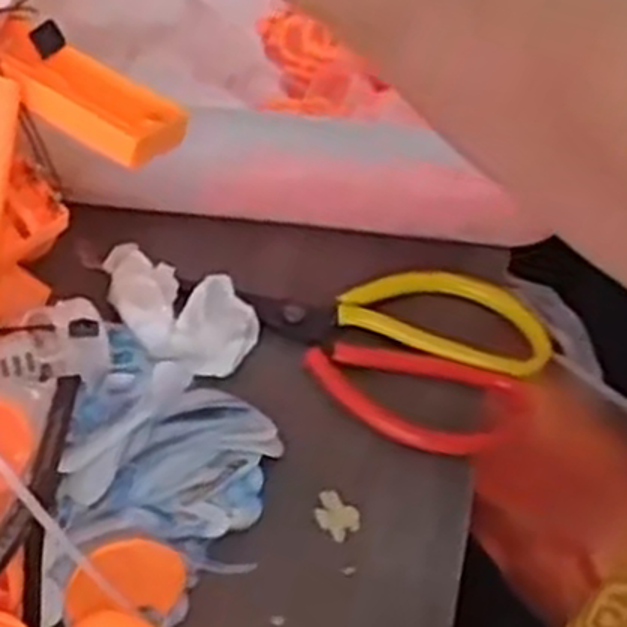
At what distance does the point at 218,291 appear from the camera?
47.5 cm

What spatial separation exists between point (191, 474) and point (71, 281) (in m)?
0.12

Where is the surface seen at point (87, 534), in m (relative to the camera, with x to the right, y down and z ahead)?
(-0.082, 0.081, 0.401)

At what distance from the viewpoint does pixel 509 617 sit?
706mm

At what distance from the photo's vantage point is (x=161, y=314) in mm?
465

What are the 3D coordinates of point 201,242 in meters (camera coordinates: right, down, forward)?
(-0.052, -0.033, 0.522)

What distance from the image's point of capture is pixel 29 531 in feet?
1.23

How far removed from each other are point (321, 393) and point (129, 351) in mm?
83

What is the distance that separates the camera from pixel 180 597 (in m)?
0.40

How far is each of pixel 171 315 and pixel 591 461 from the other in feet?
1.13

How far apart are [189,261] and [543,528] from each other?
0.31m

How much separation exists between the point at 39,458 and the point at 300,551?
0.10 meters

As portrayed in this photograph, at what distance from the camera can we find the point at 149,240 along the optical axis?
0.50 metres

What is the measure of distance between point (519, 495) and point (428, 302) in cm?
22.2

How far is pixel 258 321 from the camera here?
1.592ft

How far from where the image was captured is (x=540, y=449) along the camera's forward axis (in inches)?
27.65

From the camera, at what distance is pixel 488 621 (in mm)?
704

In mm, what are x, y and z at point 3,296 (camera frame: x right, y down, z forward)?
(-127, -7, 454)
